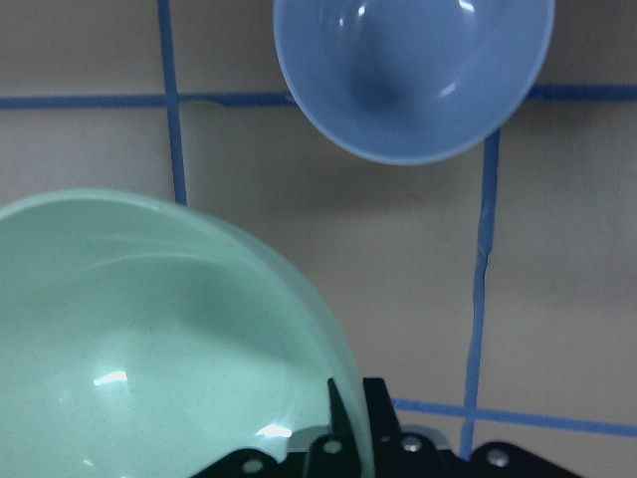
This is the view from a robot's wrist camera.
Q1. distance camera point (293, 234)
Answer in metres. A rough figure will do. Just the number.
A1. 0.36

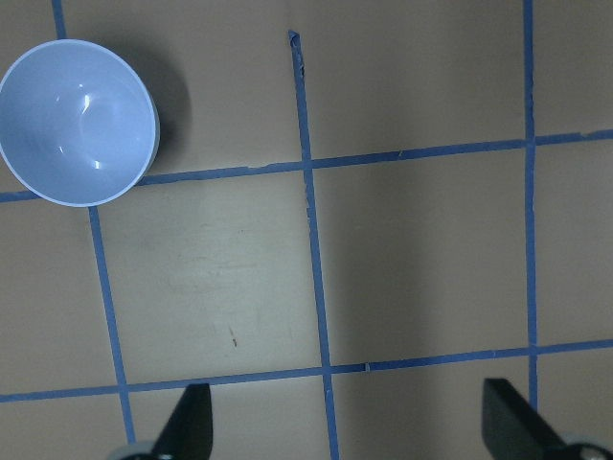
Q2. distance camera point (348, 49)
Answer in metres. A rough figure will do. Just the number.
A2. 0.46

